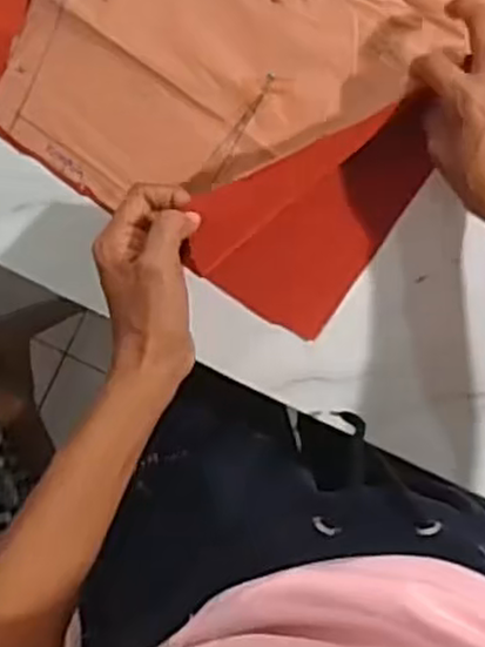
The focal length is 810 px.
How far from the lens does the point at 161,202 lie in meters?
0.493

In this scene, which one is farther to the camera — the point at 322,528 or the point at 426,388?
the point at 426,388

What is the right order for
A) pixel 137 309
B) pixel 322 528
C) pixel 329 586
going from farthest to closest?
1. pixel 137 309
2. pixel 322 528
3. pixel 329 586

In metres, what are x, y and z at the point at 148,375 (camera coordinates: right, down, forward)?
(-0.053, 0.028, 0.468)

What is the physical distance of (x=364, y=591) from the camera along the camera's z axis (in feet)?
1.165

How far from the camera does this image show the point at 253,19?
21.49 inches

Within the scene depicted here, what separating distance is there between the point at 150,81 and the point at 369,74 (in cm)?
15.5

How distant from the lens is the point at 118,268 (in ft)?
1.569

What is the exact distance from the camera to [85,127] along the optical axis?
0.574m

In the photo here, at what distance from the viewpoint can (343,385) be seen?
57.9cm

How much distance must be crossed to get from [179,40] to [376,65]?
14.0cm

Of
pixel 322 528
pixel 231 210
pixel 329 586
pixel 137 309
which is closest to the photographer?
pixel 329 586

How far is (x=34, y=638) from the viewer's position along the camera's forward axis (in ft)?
1.396

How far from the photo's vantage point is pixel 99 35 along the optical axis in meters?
0.558

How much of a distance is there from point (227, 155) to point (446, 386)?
0.226 m

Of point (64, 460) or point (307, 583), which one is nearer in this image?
point (307, 583)

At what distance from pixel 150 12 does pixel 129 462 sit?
0.306 metres

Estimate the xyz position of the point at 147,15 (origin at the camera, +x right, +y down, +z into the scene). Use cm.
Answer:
(-6.8, -21.7, 55.3)

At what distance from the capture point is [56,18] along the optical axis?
558 mm

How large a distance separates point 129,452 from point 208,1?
309mm

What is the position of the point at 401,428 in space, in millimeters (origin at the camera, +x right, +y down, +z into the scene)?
(111, 72, 575)

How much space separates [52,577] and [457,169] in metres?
0.317

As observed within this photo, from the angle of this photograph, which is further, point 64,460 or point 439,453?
point 439,453
